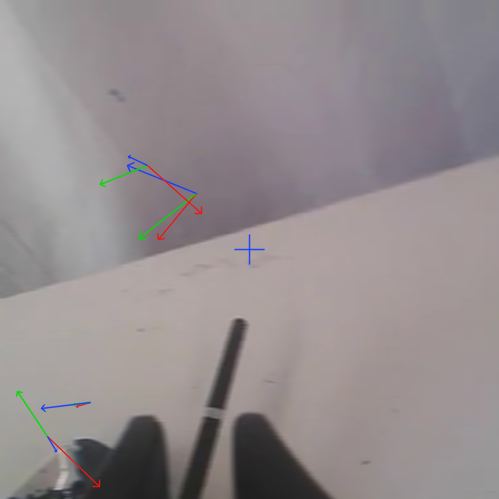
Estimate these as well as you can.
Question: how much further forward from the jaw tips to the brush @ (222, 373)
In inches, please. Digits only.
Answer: 8.7

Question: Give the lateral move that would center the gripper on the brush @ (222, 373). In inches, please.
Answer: 0.9 right

